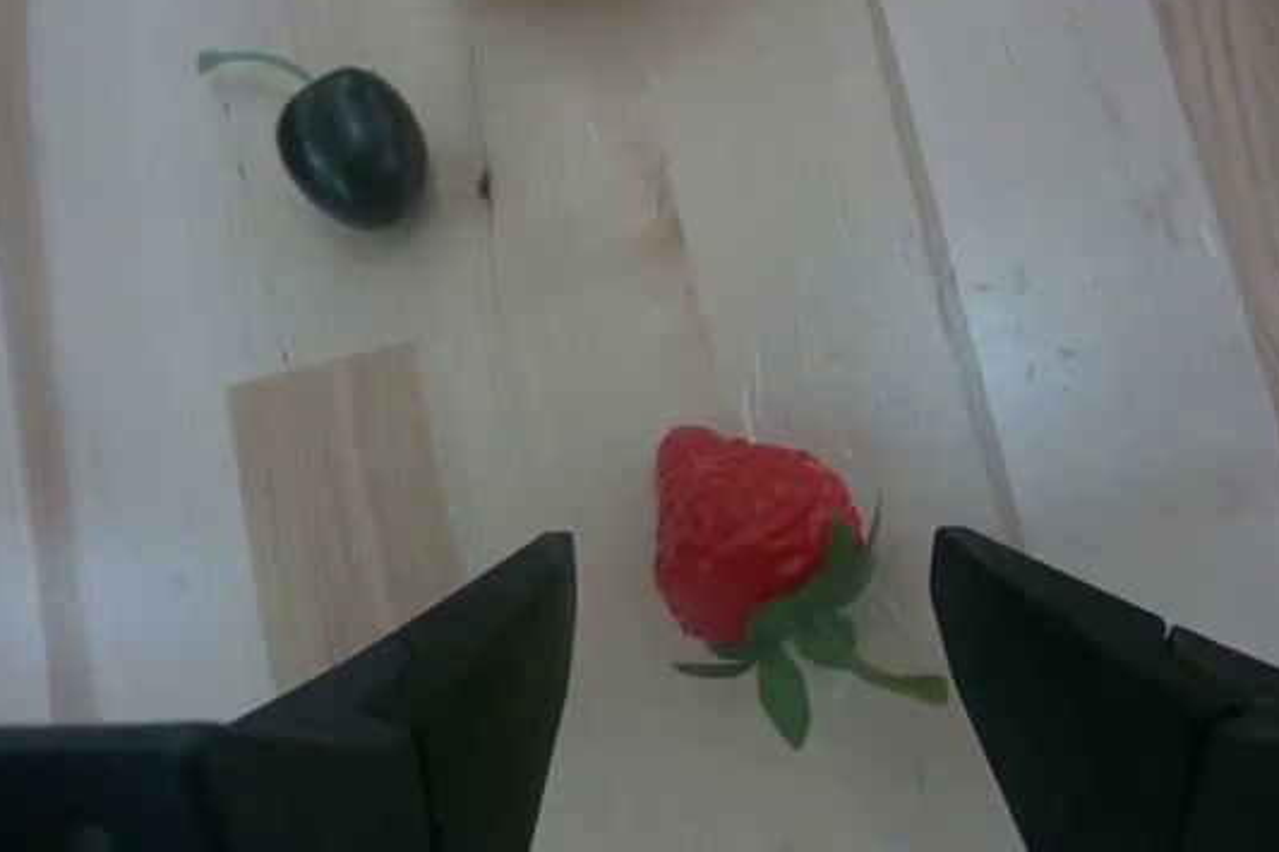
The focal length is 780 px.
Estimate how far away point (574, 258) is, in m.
0.141
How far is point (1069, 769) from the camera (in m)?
0.075
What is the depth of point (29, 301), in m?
0.152
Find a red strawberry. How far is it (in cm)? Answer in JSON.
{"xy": [740, 546], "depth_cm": 10.3}
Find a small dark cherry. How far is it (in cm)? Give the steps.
Pixel: (356, 147)
Edge pixels: (278, 155), (377, 74)
Size in the image = √((377 - 278)² + (155 - 74)²) = 128 px
Real size ≈ 2.1 cm
Depth = focal length · real size / size in the image = 780 · 2.1 / 128 = 12.8 cm
